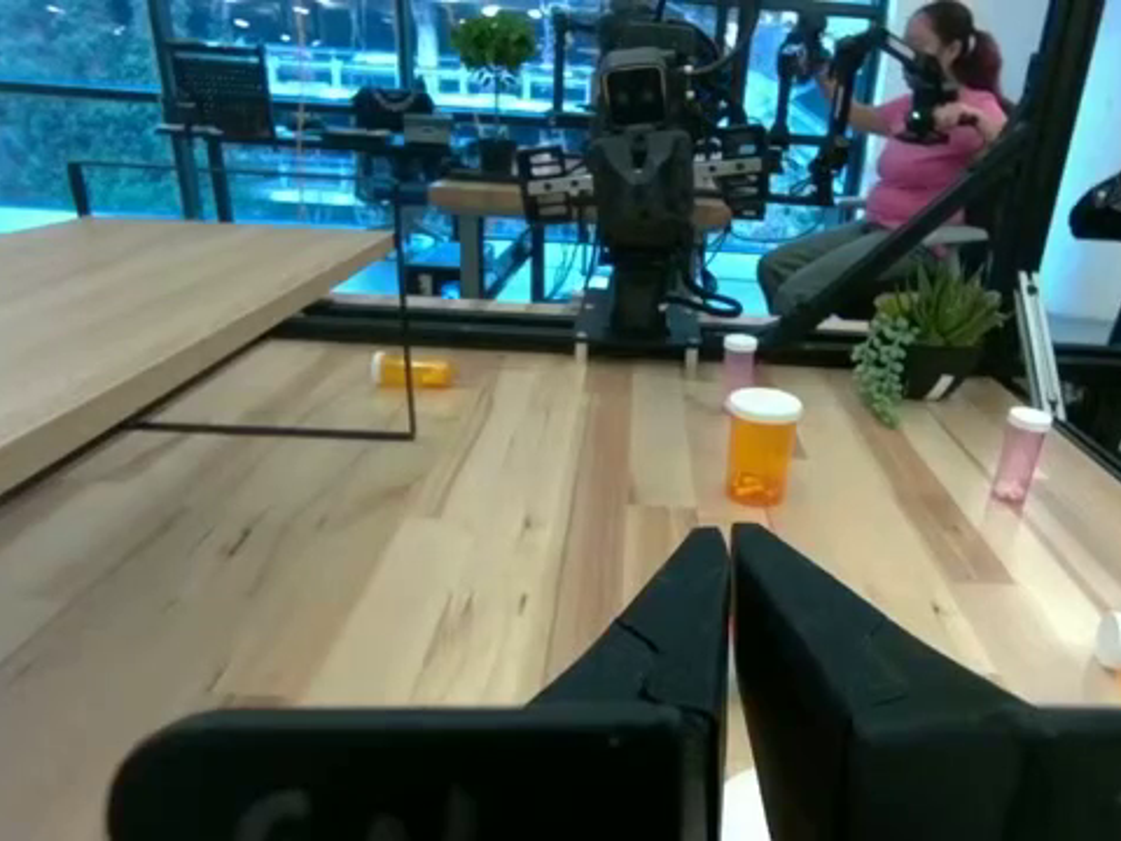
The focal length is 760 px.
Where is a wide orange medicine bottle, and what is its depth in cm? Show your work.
Location: (764, 407)
Opposite edges: (764, 388), (764, 505)
Span in the image = 505 - 388 = 117 px
True span ≈ 7.6 cm
Depth = focal length * true span / span in the image = 760 * 7.6 / 117 = 49.4 cm
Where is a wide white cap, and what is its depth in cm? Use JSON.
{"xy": [1028, 419], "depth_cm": 49.8}
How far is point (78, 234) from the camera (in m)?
0.42
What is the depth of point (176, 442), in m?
0.52
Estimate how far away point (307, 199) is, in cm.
405.3
